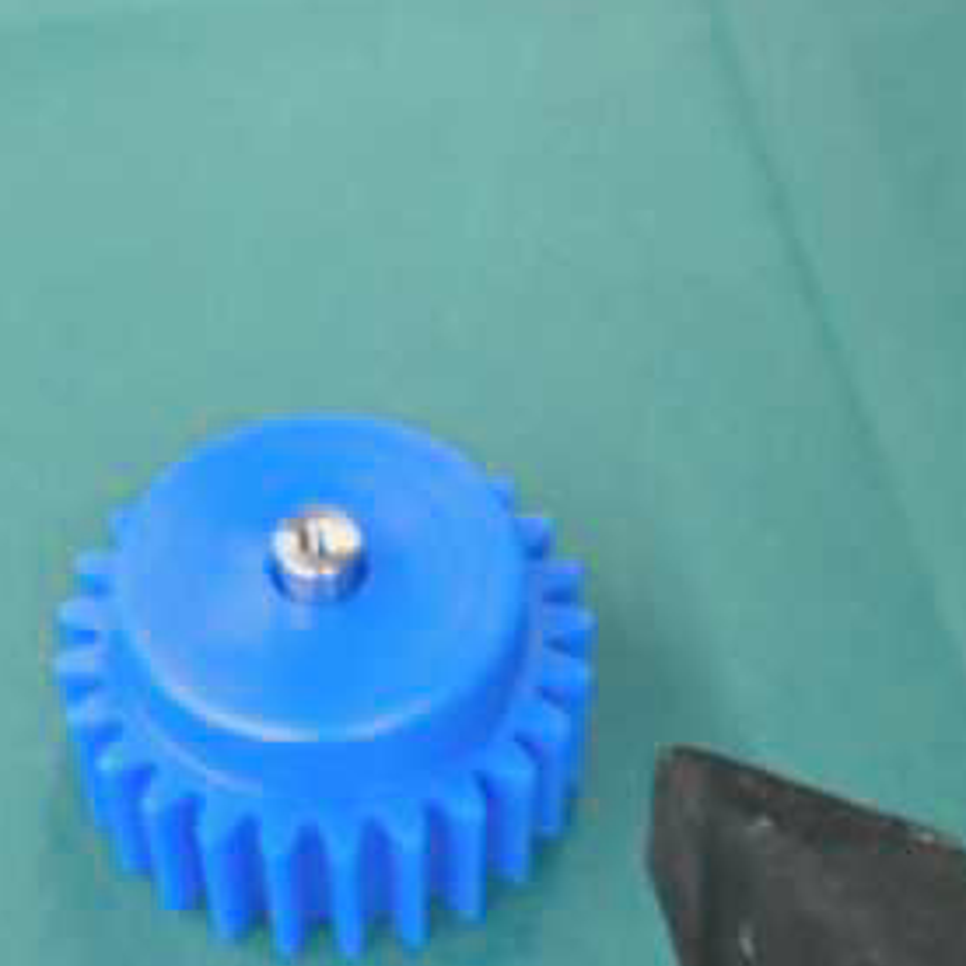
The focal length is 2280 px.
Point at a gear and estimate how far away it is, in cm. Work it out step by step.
Pixel: (323, 666)
Edge pixels: (61, 684), (589, 684)
Apparent size = 589 - 61 = 528 px
Physical size ≈ 7.7 cm
Distance = focal length · physical size / apparent size = 2280 · 7.7 / 528 = 33.2 cm
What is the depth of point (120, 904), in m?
0.343
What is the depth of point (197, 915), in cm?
34.1
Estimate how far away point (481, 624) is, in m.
0.315
